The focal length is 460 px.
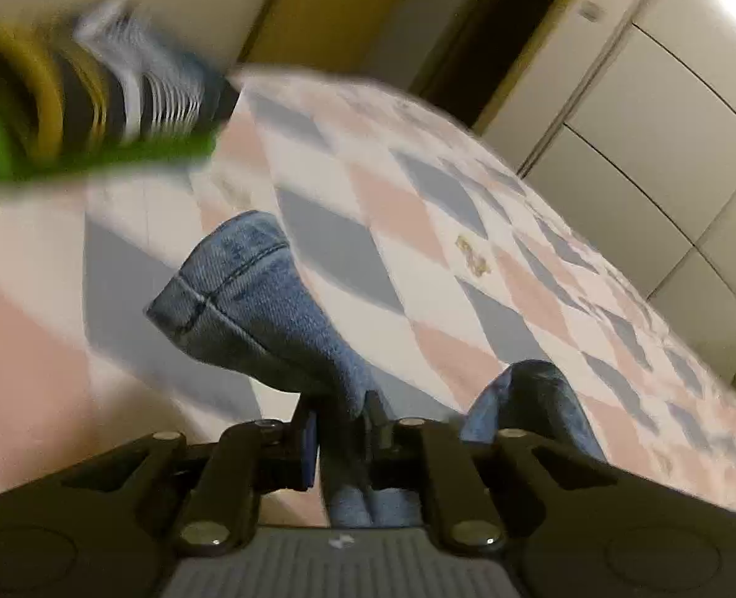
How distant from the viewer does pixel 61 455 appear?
21.1 centimetres

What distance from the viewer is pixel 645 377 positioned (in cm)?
79.7

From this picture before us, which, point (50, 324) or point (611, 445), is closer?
point (50, 324)

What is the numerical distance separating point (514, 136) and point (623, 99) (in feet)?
2.011

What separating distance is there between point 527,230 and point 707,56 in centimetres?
176.6

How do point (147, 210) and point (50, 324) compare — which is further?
point (147, 210)

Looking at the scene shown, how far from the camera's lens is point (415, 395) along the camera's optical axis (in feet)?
1.412

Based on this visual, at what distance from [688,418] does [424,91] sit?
10.124 feet

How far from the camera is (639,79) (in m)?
1.758

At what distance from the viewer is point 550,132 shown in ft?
6.812

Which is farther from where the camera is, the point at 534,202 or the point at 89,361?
the point at 534,202

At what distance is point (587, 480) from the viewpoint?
76 millimetres

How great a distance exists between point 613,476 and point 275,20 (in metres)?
2.056

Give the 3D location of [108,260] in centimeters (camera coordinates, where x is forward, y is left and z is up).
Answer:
(33.0, 21.0, 3.1)

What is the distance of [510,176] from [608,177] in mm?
1116

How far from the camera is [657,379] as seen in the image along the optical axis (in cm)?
82.3

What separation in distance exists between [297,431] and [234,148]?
53.6 centimetres

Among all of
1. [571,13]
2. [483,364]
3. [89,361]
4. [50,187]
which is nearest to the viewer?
[89,361]

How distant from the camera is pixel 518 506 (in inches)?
2.88

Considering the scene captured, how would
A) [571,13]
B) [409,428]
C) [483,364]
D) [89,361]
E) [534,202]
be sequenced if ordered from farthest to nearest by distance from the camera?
[571,13], [534,202], [483,364], [89,361], [409,428]

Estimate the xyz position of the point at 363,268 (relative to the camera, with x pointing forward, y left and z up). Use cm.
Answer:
(53.1, 0.5, 3.5)

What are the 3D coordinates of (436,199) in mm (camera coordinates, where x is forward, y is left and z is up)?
(745, -113, 164)

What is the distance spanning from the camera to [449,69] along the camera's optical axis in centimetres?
307.4
